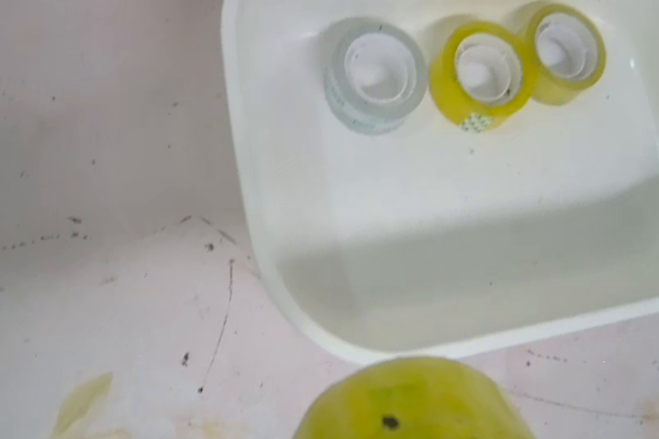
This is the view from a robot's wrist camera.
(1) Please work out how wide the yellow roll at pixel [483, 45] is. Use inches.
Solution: 2 inches
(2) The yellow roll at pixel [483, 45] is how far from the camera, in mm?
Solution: 279 millimeters
